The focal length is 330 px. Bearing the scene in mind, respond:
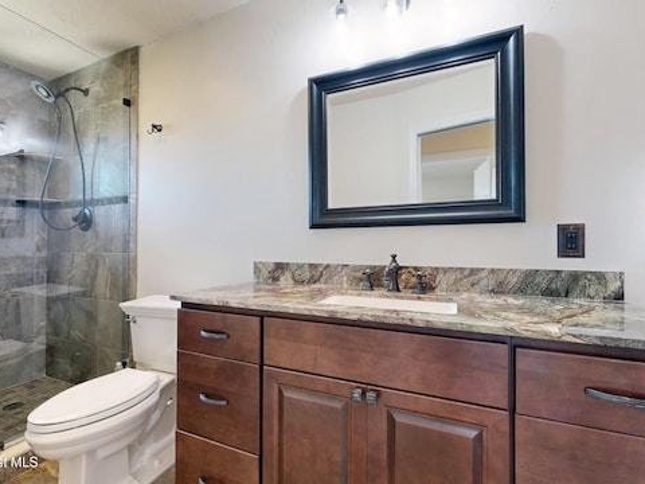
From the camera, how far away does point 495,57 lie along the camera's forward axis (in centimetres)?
131

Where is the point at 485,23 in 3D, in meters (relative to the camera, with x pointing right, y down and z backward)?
(0.65, -0.87, -1.34)

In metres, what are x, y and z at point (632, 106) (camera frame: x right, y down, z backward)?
(1.06, -0.46, -1.15)

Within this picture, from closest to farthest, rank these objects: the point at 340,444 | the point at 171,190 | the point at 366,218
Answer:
the point at 340,444 < the point at 366,218 < the point at 171,190

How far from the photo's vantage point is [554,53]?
4.07ft

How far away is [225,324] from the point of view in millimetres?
1178

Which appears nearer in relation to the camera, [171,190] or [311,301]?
[311,301]

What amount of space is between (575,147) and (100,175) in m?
2.78

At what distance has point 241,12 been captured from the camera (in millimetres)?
1871

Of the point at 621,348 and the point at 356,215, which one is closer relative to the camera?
the point at 621,348

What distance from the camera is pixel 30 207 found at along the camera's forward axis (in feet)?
7.71

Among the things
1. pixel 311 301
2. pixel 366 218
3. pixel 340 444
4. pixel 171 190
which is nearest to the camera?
pixel 340 444

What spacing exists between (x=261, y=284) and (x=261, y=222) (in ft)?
1.13

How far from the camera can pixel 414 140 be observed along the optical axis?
147 centimetres

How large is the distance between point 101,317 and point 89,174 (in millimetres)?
1048

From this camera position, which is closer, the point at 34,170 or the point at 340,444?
the point at 340,444

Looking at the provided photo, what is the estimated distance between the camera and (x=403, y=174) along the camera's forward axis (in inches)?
58.3

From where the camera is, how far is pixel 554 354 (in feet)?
2.53

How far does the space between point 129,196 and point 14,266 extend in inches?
40.0

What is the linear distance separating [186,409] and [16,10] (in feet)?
8.17

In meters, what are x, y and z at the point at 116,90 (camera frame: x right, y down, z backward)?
(-1.47, -1.08, -2.31)

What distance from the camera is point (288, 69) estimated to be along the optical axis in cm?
173

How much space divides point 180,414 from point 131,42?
2351 mm
